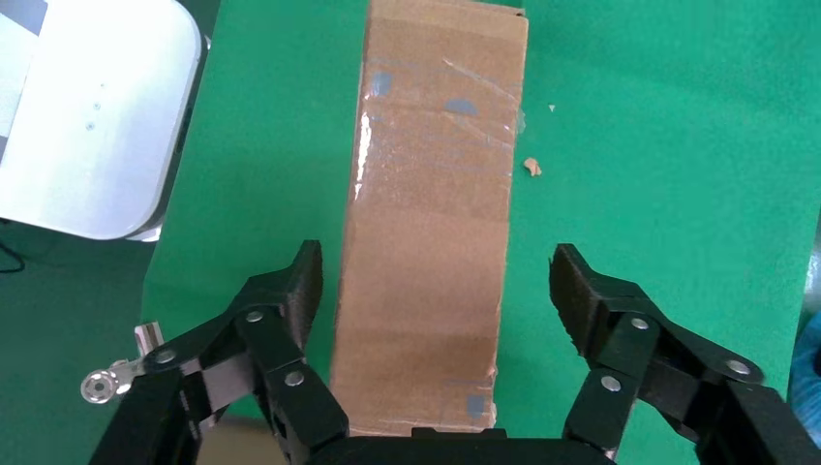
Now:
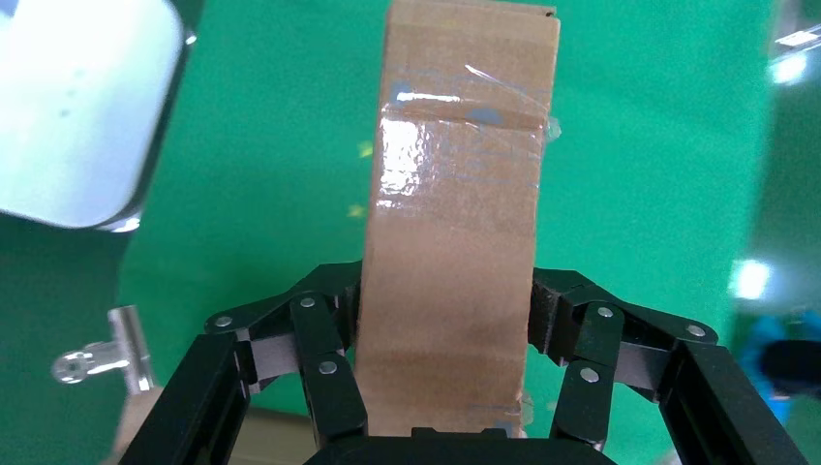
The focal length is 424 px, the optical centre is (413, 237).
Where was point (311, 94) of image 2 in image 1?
[330, 92]
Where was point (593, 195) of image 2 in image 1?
[640, 189]
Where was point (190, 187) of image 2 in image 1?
[209, 193]
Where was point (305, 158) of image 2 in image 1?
[326, 159]
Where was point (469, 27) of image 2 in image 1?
moved
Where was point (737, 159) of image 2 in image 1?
[806, 143]
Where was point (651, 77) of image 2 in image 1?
[702, 57]
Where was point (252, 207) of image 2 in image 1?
[272, 213]
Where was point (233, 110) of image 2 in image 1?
[251, 112]
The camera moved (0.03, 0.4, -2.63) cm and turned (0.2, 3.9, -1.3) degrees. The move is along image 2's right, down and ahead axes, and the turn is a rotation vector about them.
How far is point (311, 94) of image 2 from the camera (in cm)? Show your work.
Match in image 1: (330, 92)
Lens distortion: small
With the camera's turn undone = (330, 92) rotated by (-0.2, -3.9, 1.3) degrees = (303, 89)
Parallax in x = 303 - 311 = -8 px, too small to triangulate
Depth by eye ≈ 40.2 cm
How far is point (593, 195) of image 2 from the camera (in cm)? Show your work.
Match in image 1: (640, 189)
Lens distortion: small
With the camera's turn undone = (640, 189) rotated by (-0.2, -3.9, 1.3) degrees = (605, 197)
Parallax in x = 605 - 593 = 12 px
Pixels from centre = 605 - 413 = 192 px
Depth = (focal length × move right - pixels from centre × move ahead) / parallax = (424 × 0.03 - 192 × (-2.63)) / 12 = (12.72 - (-504.96)) / 12 = 517.68 / 12 = 43.1 cm
